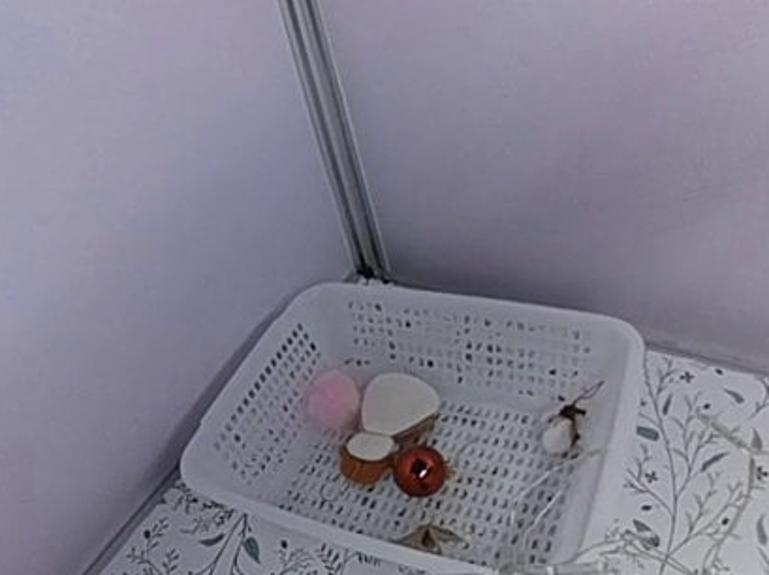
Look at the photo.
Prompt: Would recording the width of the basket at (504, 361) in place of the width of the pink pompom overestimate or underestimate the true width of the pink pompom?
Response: overestimate

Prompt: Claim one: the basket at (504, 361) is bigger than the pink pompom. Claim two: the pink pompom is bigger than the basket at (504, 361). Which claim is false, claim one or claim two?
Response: claim two

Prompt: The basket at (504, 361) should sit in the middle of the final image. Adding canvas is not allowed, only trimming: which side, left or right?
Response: left

